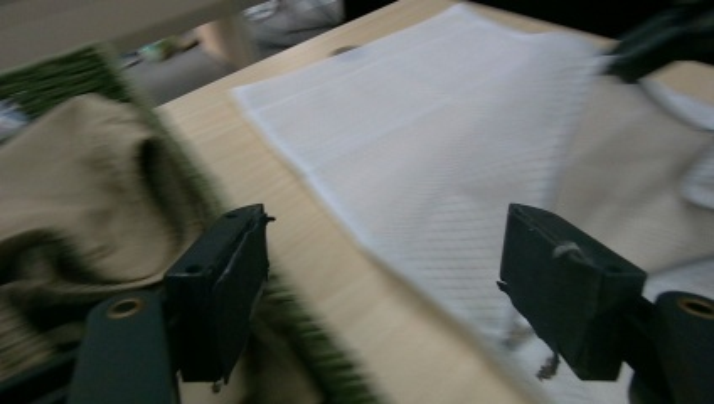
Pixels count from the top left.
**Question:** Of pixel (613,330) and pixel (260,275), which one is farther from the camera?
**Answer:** pixel (260,275)

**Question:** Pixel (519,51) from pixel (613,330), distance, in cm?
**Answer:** 50 cm

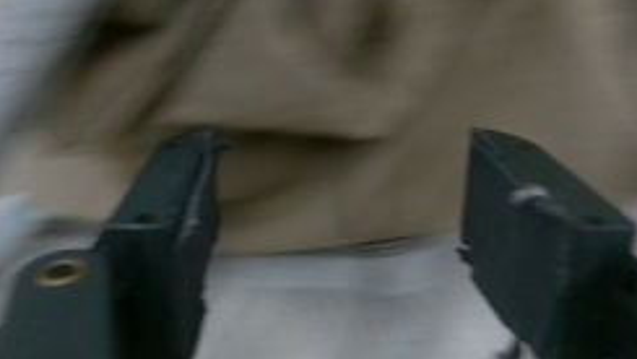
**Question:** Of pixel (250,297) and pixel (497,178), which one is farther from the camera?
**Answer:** pixel (250,297)

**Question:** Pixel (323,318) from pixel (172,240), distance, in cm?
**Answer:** 12 cm

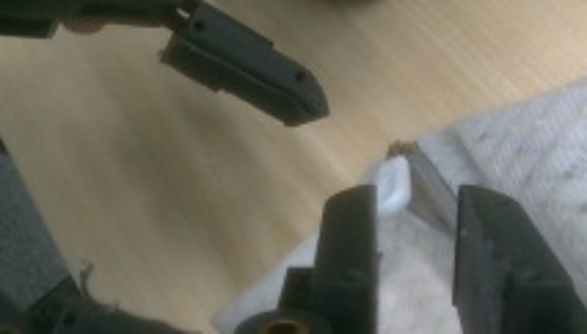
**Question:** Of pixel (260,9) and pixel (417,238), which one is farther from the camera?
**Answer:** pixel (260,9)

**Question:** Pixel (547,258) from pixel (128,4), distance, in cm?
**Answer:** 11 cm

